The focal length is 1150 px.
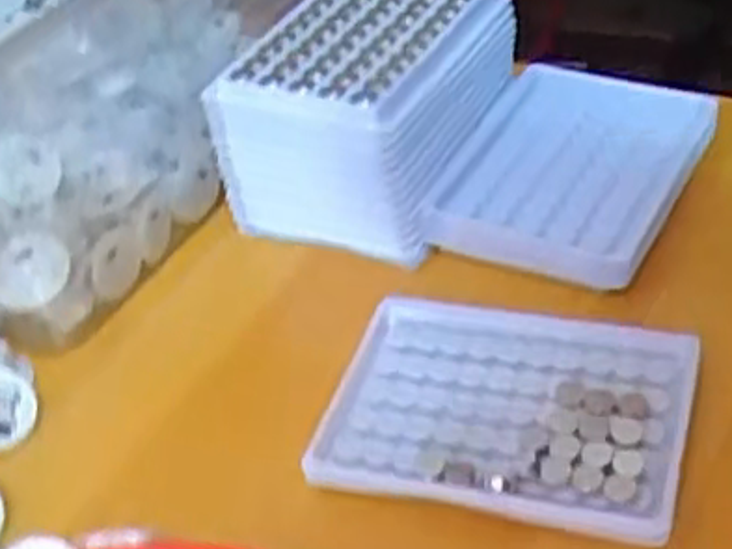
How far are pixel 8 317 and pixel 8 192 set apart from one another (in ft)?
0.20

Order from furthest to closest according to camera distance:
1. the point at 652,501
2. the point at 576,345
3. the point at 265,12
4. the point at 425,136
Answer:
1. the point at 265,12
2. the point at 425,136
3. the point at 576,345
4. the point at 652,501

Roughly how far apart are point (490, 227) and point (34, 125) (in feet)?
0.69

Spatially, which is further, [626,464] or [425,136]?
[425,136]

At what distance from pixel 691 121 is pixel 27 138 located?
30.0 centimetres

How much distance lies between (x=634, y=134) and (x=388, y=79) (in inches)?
4.89

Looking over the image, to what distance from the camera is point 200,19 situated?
0.62 m

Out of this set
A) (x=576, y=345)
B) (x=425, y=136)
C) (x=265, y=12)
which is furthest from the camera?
(x=265, y=12)

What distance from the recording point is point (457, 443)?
413mm

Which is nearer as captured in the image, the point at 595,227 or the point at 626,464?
the point at 626,464

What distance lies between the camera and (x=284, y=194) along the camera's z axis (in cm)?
50.4

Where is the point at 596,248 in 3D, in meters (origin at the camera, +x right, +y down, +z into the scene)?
(0.096, -0.011, 0.478)

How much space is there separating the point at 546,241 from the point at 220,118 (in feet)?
0.49

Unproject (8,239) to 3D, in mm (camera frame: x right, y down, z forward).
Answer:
(-148, -15, 483)

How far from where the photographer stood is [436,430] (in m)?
0.42

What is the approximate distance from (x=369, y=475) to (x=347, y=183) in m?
0.14

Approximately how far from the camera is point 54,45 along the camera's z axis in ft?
1.72

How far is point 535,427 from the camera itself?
1.348ft

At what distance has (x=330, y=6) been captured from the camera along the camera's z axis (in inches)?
20.54

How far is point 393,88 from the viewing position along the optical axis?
0.48 meters

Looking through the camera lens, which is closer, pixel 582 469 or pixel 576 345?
pixel 582 469

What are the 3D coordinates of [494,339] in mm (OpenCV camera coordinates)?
(50, 25, 449)

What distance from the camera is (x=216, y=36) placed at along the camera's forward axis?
0.61 meters
